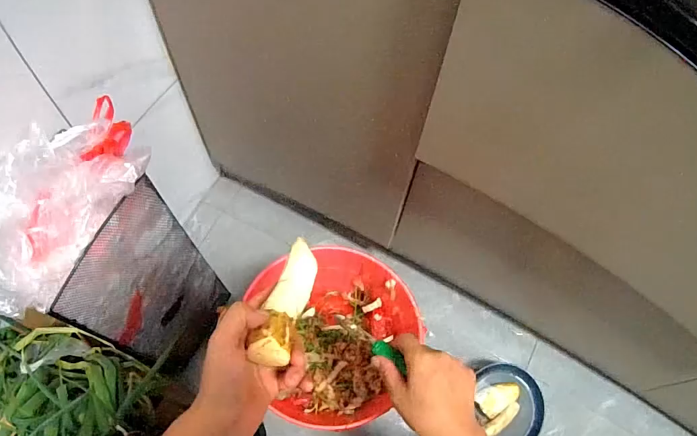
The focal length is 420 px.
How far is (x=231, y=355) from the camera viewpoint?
29.7 cm

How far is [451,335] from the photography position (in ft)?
2.989

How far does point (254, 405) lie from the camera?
31.8 cm

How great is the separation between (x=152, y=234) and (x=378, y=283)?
0.360 m

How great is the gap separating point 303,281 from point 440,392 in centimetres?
17.5

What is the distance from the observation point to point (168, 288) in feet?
1.942

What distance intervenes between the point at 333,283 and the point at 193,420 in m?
0.459

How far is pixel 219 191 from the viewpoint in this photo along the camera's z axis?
1.014m

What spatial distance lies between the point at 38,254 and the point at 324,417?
452 millimetres

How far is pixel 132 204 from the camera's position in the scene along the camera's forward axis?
1.460 feet

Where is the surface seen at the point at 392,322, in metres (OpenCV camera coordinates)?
(0.071, 0.167, 0.652)

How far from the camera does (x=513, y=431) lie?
0.709 m

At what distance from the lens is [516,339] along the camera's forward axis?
2.868 feet

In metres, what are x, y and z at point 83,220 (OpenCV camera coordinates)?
(-0.282, -0.012, 0.381)

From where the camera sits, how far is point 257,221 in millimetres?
987

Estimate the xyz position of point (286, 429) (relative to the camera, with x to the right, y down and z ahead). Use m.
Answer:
(-0.125, 0.421, 0.747)
